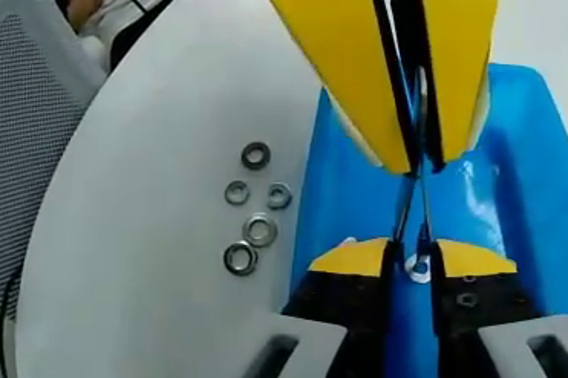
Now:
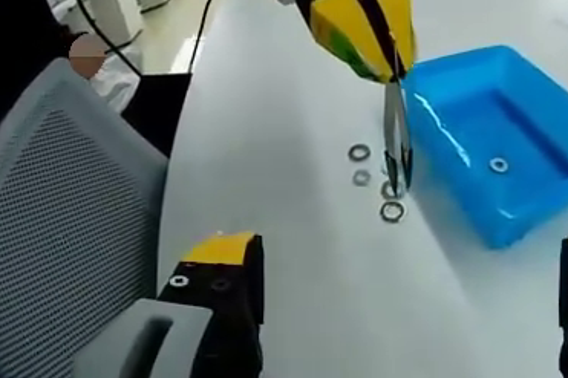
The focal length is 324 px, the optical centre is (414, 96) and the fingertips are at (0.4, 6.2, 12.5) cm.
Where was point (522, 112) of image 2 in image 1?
[516, 177]
